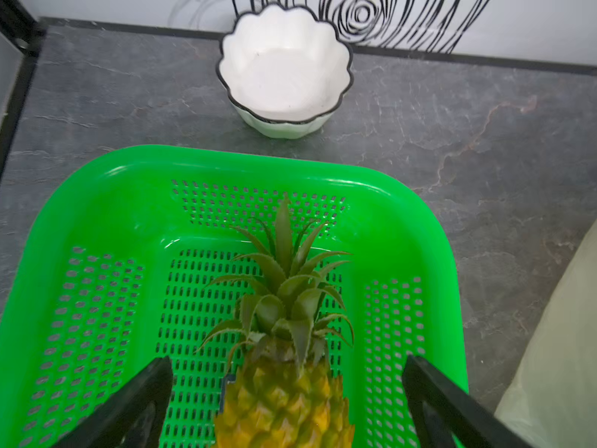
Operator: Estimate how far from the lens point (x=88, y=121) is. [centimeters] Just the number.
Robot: 26.4
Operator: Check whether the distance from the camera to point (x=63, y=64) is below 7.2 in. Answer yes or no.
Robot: no
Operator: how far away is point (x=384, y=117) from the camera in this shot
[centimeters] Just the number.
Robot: 31.0
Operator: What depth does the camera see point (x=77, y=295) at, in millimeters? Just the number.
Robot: 158
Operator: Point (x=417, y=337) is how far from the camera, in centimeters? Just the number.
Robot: 18.0
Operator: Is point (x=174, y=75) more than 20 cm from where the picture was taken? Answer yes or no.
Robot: yes
